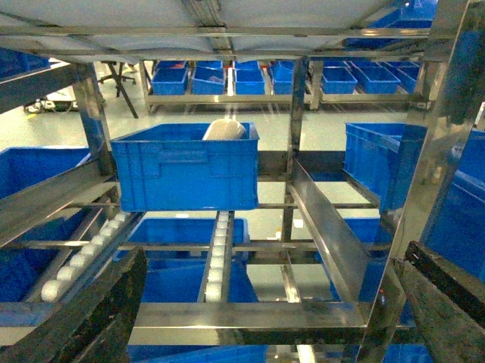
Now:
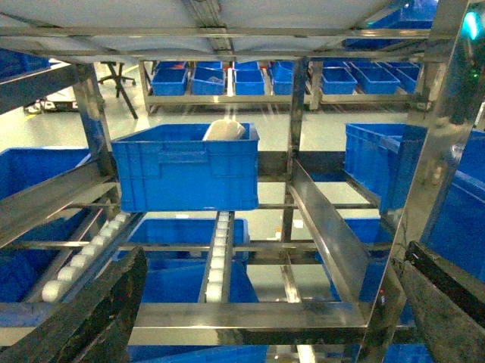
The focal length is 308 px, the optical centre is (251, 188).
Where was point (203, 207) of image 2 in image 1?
[203, 207]
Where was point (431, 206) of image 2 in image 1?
[431, 206]
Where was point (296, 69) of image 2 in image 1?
[297, 69]
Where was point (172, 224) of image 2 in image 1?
[172, 224]
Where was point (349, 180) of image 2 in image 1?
[349, 180]
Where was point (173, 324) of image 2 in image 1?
[173, 323]
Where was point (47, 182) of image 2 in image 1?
[47, 182]
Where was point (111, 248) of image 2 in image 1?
[111, 248]
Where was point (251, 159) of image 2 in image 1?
[250, 159]
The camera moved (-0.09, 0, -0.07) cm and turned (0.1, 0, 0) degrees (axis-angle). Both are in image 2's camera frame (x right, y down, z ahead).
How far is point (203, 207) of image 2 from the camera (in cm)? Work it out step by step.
Match in image 1: (203, 207)
Lens distortion: small
Without the rotation = (203, 207) rotated by (-0.1, 0, 0) degrees = (203, 208)
Parallax in y = 208 - 207 = 1 px, too small to triangulate
Depth by eye ≈ 69.6 cm
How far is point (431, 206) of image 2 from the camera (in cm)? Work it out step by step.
Match in image 1: (431, 206)
Lens distortion: small
Without the rotation = (431, 206) rotated by (-0.1, 0, 0) degrees = (431, 207)
Parallax in y = 207 - 206 = 1 px, too small to triangulate
Depth by eye ≈ 29.4 cm
